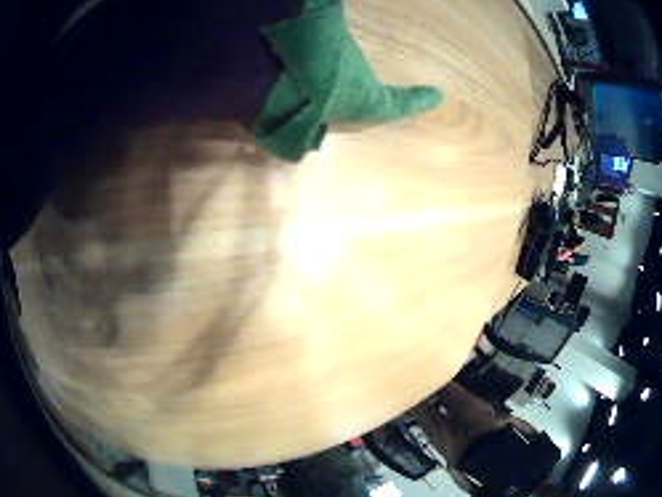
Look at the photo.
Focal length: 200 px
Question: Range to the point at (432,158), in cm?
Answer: 9.8

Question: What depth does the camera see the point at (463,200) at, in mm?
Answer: 121

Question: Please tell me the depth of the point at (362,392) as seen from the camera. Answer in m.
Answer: 0.169

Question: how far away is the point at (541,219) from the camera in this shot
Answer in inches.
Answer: 10.7

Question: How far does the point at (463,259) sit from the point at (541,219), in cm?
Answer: 35.4

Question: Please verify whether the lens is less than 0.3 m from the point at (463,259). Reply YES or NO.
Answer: YES

